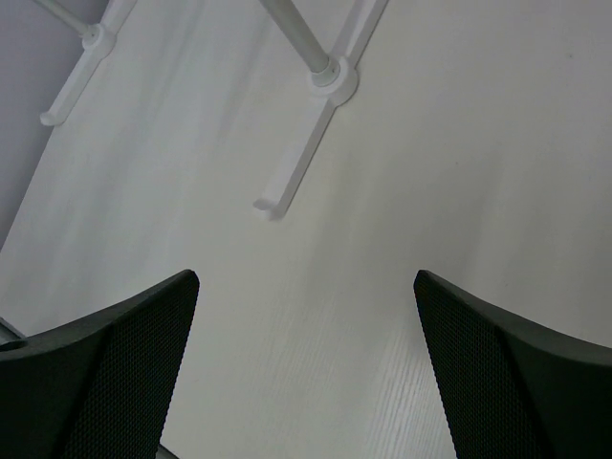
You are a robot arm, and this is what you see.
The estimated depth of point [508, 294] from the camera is 0.323 meters.
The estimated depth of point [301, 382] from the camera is 0.383 meters.
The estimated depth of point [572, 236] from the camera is 0.313 meters.
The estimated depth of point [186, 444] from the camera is 0.424 meters.
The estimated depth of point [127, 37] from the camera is 0.684 meters.
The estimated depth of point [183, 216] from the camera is 0.512 meters.
